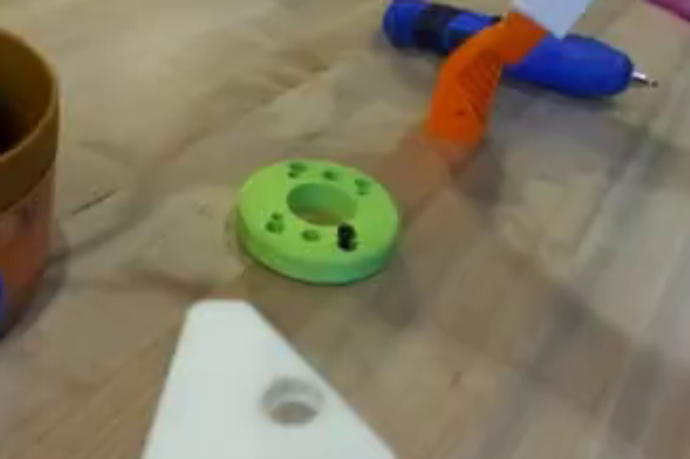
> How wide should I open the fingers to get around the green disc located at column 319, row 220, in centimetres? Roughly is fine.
9 cm
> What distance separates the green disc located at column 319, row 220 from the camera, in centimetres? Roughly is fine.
44 cm
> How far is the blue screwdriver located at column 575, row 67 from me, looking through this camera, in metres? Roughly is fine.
0.62 m
